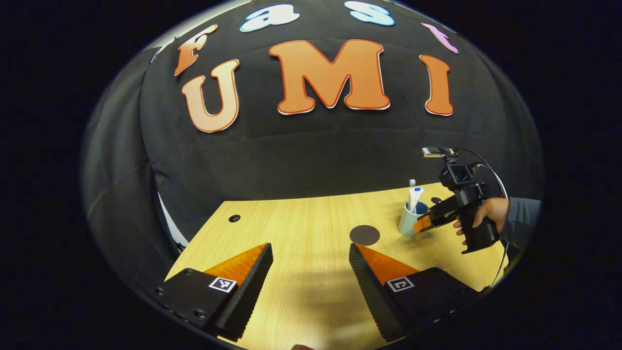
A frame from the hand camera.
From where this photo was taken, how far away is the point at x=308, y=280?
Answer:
0.32 m.
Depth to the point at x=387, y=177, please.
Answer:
0.63 m.
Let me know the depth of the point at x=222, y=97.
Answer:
0.43 m.
